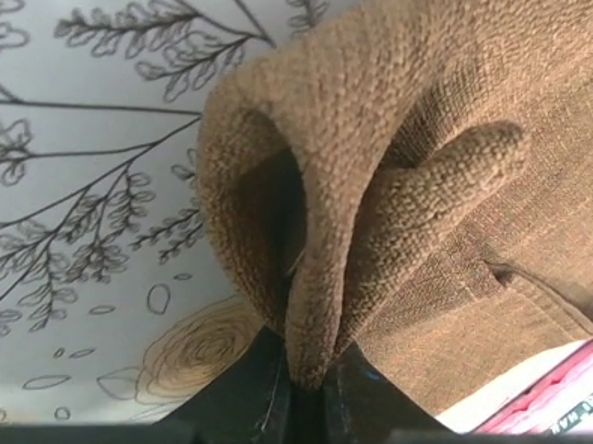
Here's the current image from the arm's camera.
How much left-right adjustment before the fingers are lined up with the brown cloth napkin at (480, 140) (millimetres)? 31 to the right
